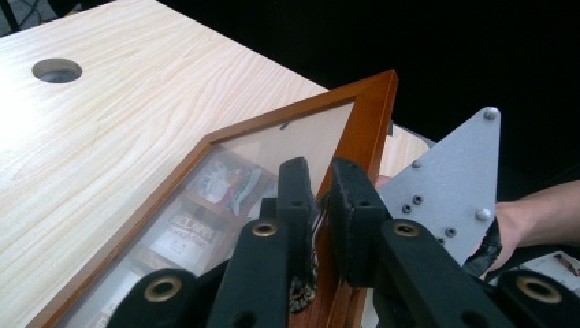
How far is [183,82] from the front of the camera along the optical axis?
1.400ft

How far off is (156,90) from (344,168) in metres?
0.370

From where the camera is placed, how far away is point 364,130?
0.166m

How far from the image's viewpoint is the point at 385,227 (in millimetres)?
73

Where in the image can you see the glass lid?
(372, 112)

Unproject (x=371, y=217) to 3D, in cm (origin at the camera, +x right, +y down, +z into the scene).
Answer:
(2.1, 1.4, 7.7)

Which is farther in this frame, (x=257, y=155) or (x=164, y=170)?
(x=164, y=170)

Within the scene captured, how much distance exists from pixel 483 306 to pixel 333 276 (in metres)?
0.047

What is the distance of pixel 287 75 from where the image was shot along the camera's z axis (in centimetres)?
52.5

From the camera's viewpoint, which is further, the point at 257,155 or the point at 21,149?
the point at 21,149

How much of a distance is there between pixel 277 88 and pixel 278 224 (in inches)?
17.50

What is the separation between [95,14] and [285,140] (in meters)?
0.433

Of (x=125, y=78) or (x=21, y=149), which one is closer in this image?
(x=21, y=149)

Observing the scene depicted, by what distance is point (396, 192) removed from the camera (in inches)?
6.03

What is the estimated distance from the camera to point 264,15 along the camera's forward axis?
665mm

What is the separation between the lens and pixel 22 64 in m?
0.355

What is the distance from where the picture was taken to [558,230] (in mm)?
266

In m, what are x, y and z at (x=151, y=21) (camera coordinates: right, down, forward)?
(-0.233, -0.240, 0.494)
